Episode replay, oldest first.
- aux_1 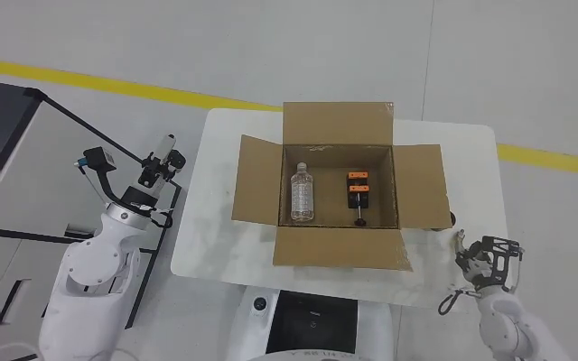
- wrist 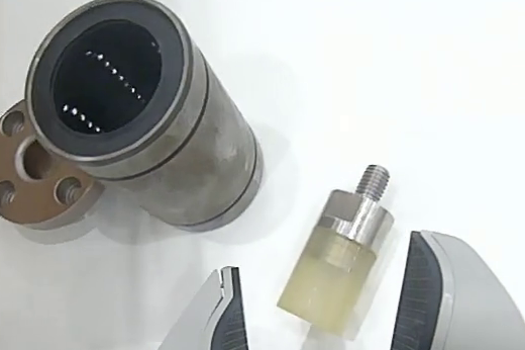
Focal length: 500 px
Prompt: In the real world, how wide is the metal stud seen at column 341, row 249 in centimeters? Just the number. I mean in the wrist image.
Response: 2.4

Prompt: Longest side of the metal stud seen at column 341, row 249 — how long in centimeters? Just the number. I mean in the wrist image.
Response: 6.0

